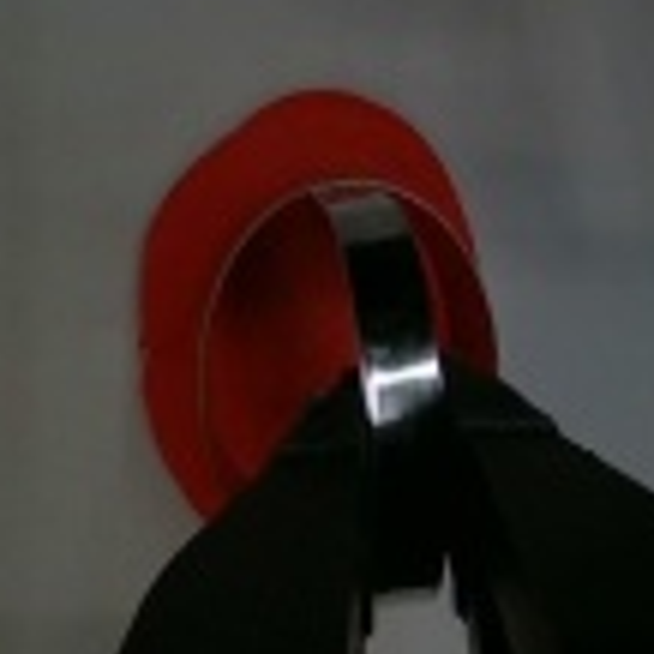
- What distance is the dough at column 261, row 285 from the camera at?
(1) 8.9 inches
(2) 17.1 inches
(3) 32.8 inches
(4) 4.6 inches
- (1) 8.9 inches
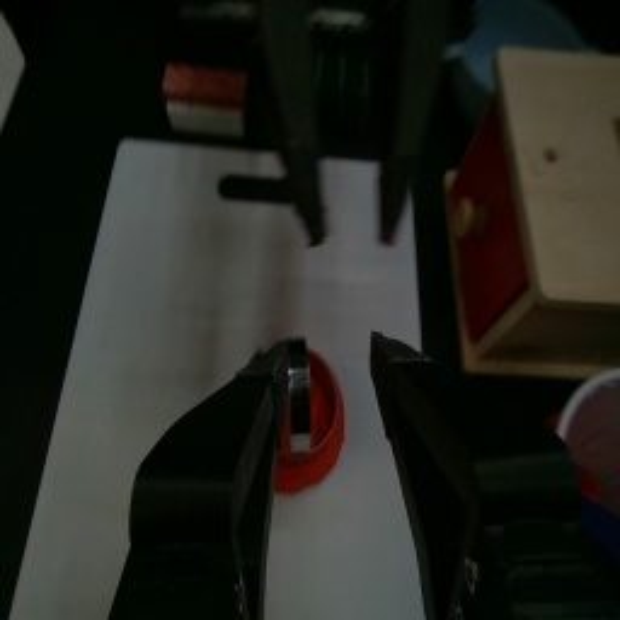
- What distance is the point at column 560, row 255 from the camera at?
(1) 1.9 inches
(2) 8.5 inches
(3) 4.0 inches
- (2) 8.5 inches
